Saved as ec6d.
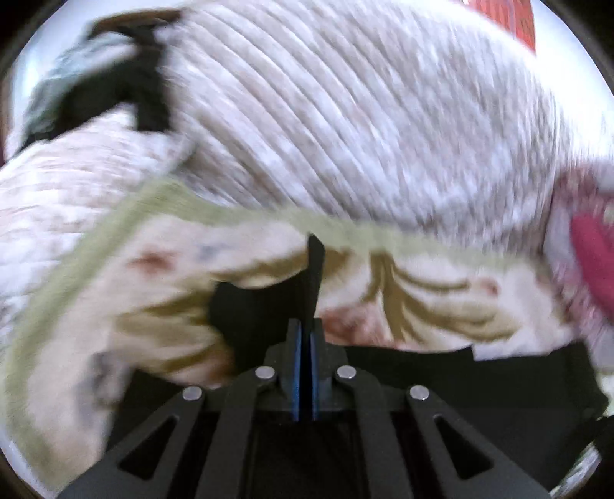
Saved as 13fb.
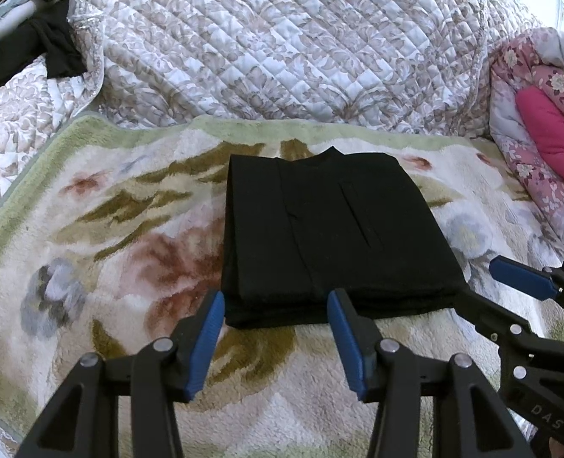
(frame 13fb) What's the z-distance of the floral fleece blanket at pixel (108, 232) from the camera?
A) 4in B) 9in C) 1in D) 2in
B) 9in
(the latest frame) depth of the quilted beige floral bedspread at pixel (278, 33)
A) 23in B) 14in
B) 14in
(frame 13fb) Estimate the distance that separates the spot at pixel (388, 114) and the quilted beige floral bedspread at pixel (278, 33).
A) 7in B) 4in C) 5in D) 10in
D) 10in
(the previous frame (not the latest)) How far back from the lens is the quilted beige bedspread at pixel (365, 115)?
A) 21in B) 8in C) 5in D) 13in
D) 13in
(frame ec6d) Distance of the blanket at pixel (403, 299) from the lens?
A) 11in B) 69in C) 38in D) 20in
A) 11in
